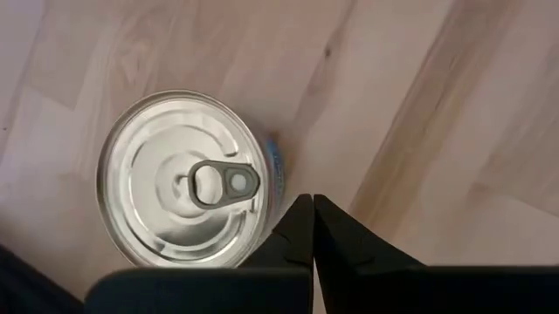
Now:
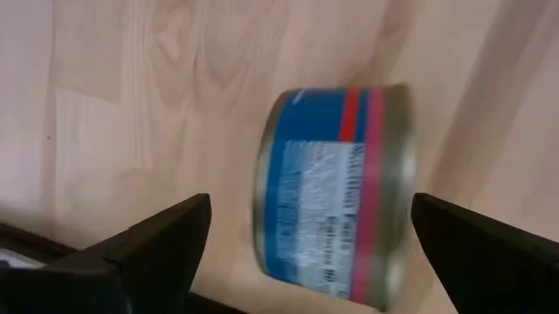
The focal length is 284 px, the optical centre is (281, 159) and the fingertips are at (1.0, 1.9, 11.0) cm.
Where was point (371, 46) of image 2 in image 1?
[296, 104]
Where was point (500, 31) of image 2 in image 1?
[410, 109]
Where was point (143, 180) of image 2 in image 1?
[77, 186]
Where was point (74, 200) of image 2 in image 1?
[13, 192]
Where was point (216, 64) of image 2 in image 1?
[163, 90]
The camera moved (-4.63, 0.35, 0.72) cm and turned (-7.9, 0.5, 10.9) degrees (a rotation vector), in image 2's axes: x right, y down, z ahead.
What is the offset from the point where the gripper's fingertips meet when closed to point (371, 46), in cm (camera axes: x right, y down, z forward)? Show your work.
Match in image 1: (296, 104)
Lens distortion: small
Corrected for the turn = (296, 104) rotated by (7.9, -0.5, -10.9) degrees = (279, 61)
Shift in x = 279 - 371 = -92 px
Pixels from centre = 279 - 281 = -2 px
Depth = (focal length * move right - pixels from centre * move ahead) / shift = (284 * (-4.63) - (-2) * 0.72) / (-92) = (-1314.92 - (-1.44)) / (-92) = -1313.48 / (-92) = 14.3 cm
Right of the camera = (x - centre x) * depth / focal length = (371 - 281) * 14.3 / 284 = 4.5 cm
Down from the camera = (y - centre y) * depth / focal length = (46 - 159) * 14.3 / 284 = -5.7 cm
From the fingertips = (right, down, depth) - fingertips = (4.5, -5.7, 14.3) - (1.0, 1.9, 11.0) = (3.5, -7.6, 3.3) cm
Between the fingers? no
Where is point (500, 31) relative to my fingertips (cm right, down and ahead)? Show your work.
Match in image 1: (410, 109)
Lens distortion: small
Corrected for the turn = (410, 109) rotated by (7.9, -0.5, -10.9) degrees = (396, 43)
Shift in x = 396 - 500 = -104 px
Pixels from centre = 396 - 281 = 115 px
Depth = (focal length * move right - pixels from centre * move ahead) / shift = (284 * (-4.63) - 115 * 0.72) / (-104) = (-1314.92 - 82.8) / (-104) = -1397.72 / (-104) = 13.4 cm
Right of the camera: about 10.5 cm
Down from the camera: about -6.1 cm
From the fingertips = (right, down, depth) - fingertips = (10.5, -6.1, 13.4) - (1.0, 1.9, 11.0) = (9.5, -8.0, 2.4) cm
Between the fingers? no
